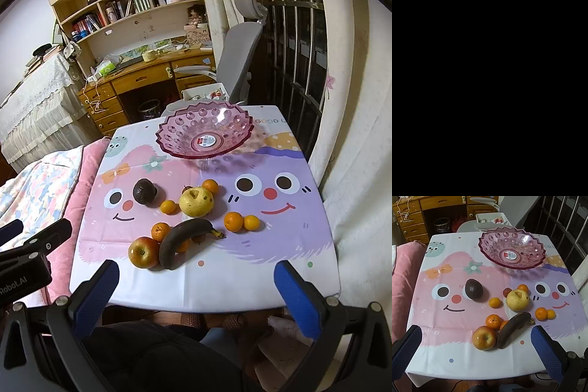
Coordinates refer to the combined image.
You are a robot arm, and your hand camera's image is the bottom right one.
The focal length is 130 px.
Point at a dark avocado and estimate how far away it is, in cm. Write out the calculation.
Pixel: (473, 288)
Edges: (473, 279), (473, 300)
Span in the image = 300 − 279 = 21 px
Physical span ≈ 6.6 cm
Distance = focal length × physical span ÷ span in the image = 130 × 6.6 ÷ 21 = 40.9 cm
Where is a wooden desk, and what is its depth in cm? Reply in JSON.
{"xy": [442, 203], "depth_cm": 110.6}
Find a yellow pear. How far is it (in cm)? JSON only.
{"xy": [517, 300], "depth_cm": 35.9}
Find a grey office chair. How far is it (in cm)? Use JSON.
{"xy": [520, 199], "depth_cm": 67.5}
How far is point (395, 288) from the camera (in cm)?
63.2
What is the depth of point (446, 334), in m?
0.373
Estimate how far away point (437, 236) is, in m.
0.646
